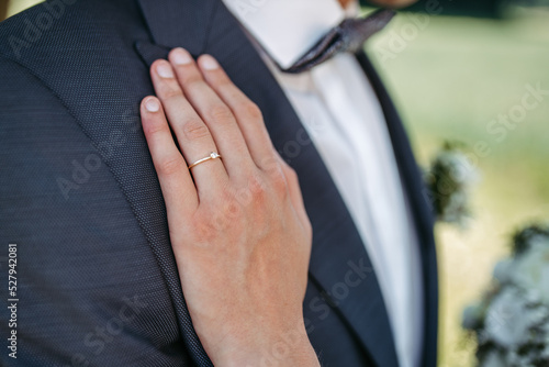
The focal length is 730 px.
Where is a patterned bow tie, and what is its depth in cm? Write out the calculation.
Position in the image: (343, 40)
Opposite edges: (284, 71), (393, 11)
Size in pixels = √((393 - 284)² + (71 - 11)²) = 124 px
True size ≈ 10.5 cm
Depth = focal length × true size / size in pixels = 730 × 10.5 / 124 = 61.8 cm
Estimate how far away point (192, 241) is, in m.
0.482
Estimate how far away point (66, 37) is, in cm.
49.1
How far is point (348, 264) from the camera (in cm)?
57.2
